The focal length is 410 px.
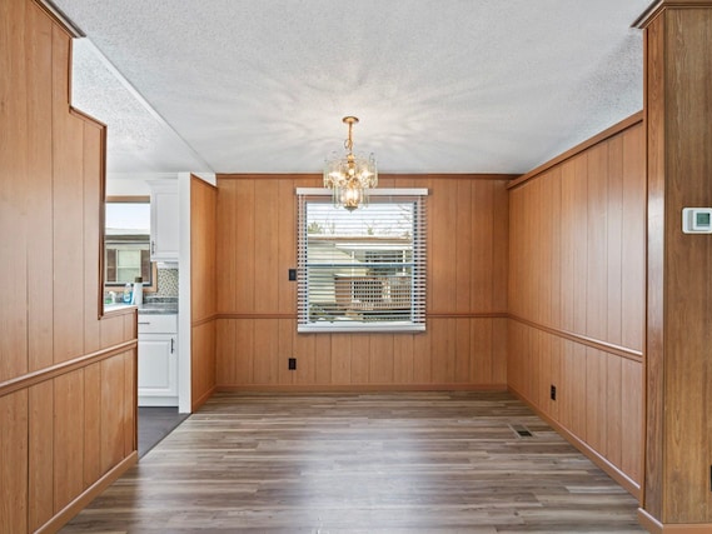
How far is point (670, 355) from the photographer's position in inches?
76.4

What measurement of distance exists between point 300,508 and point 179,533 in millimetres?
623

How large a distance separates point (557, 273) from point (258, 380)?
10.5 ft

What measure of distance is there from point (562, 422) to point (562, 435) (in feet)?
0.35

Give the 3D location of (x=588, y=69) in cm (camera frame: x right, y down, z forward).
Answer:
(138, -117, 240)

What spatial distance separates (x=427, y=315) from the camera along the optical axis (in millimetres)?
4517

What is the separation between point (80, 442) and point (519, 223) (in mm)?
4012

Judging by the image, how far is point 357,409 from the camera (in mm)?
3898

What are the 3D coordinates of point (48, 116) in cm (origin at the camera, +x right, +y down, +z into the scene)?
(-151, -74, 206)

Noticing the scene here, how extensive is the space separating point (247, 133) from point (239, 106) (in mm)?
491

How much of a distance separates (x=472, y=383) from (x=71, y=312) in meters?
3.75

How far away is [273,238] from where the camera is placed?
14.8 ft

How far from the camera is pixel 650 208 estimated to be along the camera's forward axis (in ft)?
6.68

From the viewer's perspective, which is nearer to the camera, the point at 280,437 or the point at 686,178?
the point at 686,178

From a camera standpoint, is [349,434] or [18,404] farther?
[349,434]

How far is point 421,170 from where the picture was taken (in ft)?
14.4

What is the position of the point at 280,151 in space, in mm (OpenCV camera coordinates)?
(-703, -1083, 3878)

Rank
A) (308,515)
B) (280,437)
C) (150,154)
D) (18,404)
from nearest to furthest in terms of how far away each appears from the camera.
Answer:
(18,404), (308,515), (280,437), (150,154)

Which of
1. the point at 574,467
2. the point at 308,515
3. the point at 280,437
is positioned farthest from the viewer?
the point at 280,437

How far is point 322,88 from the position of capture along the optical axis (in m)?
2.66

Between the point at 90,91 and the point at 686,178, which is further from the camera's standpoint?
the point at 90,91

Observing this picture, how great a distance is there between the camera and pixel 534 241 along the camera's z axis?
387cm

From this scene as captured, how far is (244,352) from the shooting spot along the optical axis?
14.9 ft
